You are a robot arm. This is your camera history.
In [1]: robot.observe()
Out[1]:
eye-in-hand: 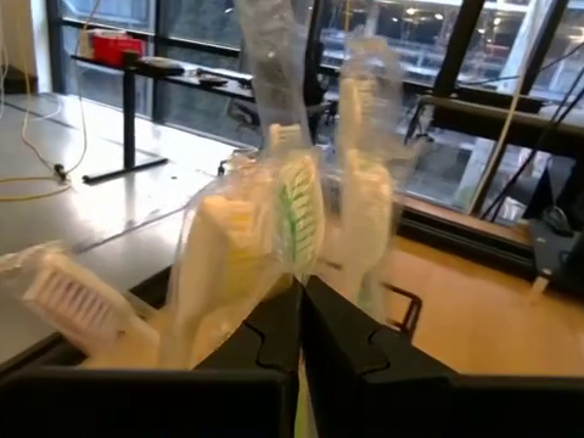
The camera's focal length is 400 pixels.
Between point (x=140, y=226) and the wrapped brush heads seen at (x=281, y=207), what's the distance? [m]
About 2.16 metres
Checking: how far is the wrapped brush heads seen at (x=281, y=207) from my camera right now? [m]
About 0.11 metres
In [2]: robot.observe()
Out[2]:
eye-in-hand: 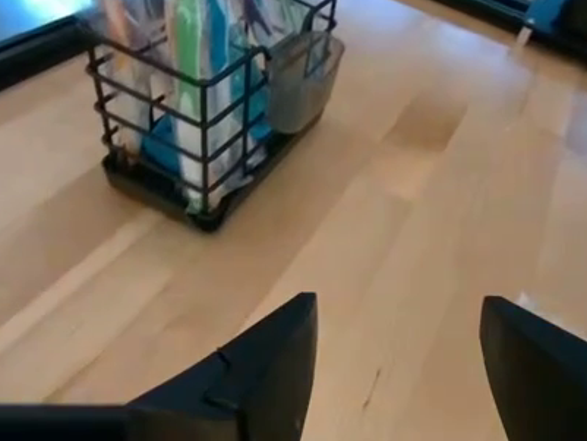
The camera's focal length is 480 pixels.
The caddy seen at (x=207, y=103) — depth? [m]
About 0.23 metres
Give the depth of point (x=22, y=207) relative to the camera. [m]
About 0.29 metres
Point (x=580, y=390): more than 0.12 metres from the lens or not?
No
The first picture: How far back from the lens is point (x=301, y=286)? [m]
About 0.10 metres
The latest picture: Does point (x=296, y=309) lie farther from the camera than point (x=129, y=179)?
No
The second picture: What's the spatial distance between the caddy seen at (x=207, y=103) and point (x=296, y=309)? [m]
About 0.16 metres
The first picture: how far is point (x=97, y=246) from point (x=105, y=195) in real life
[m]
About 0.61 metres
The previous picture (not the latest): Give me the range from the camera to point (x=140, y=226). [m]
About 2.10 metres
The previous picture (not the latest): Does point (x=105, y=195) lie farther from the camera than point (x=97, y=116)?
No
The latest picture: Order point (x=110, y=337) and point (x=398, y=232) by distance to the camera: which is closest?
Point (x=110, y=337)
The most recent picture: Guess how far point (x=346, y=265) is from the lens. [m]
About 0.29 metres
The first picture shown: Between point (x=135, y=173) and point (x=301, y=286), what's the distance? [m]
About 2.92 metres
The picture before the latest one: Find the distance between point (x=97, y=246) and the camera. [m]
About 1.85 metres
